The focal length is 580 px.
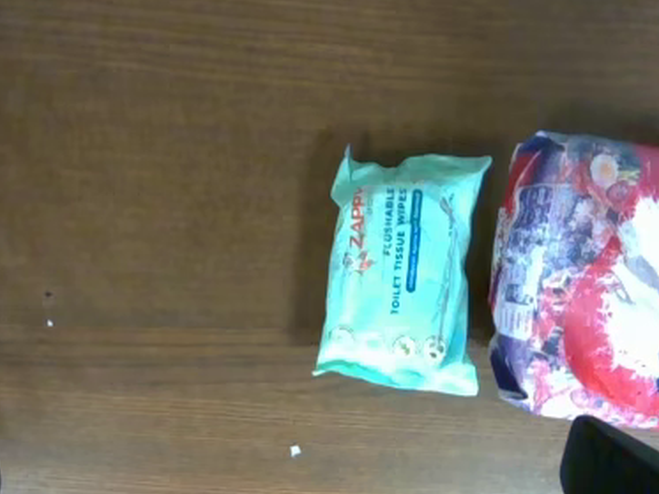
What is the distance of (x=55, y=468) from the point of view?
1.008ft

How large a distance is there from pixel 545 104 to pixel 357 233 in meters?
0.136

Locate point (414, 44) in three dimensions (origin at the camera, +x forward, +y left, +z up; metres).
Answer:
(0.323, -0.046, 0.112)

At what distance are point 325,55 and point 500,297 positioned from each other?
0.159 m

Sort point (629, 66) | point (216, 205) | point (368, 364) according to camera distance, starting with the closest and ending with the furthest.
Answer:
point (368, 364)
point (216, 205)
point (629, 66)

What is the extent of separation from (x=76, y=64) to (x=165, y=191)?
0.085 metres

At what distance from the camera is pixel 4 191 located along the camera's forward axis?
0.992 ft

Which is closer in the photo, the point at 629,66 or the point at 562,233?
the point at 562,233

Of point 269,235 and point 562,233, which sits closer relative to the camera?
point 562,233

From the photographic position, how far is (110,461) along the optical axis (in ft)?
1.017

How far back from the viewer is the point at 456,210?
28.8 cm

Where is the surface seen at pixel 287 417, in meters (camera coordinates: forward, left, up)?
(0.319, 0.024, -0.095)

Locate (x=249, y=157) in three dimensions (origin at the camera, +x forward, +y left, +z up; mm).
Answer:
(315, 44, 49)

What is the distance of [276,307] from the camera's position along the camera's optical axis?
12.51 inches

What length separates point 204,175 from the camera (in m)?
0.313

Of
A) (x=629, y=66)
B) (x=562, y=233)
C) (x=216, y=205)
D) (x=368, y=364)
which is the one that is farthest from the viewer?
(x=629, y=66)

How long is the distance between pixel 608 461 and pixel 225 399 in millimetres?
256

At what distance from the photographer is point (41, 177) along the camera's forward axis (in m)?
0.304

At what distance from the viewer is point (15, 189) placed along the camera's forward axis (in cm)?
30.3

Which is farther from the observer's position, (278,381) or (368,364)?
(278,381)

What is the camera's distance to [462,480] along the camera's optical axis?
1.080ft

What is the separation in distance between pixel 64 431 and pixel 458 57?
0.993ft

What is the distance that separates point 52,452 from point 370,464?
0.584ft
